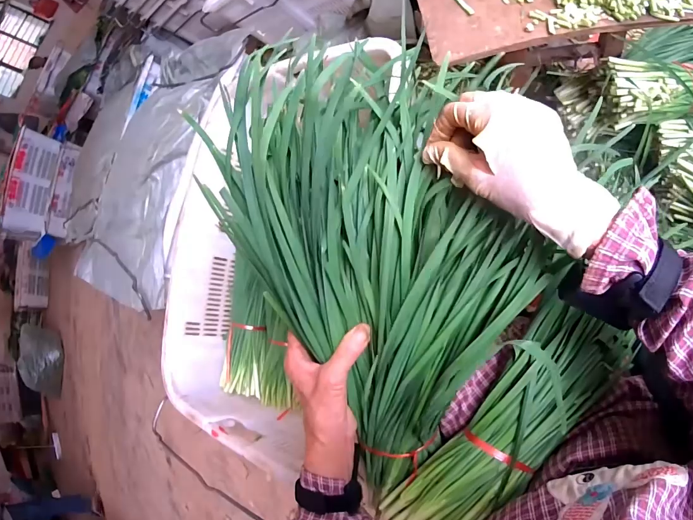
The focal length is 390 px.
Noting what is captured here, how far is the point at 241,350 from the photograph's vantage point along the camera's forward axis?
0.78 meters

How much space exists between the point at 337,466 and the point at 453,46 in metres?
0.48

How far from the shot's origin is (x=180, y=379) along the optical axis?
740 millimetres

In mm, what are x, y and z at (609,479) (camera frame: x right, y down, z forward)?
(193, 171, 210)

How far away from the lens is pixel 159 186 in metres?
0.82

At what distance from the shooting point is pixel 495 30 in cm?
38.9

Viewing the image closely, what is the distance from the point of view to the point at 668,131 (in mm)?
432

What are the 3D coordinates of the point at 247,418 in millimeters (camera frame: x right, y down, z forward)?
(-202, 296, 685)

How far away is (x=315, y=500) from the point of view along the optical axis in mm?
317

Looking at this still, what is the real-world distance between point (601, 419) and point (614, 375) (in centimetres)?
5.4

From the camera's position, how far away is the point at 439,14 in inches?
17.14

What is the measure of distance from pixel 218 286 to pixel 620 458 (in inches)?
31.59

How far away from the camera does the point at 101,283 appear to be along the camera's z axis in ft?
3.21

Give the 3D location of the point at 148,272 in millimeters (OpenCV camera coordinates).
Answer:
(-453, 22, 794)

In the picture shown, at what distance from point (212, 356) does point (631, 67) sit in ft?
3.12

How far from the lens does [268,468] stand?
20.71 inches

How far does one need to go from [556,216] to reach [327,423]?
10.19 inches

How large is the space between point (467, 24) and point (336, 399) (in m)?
0.46
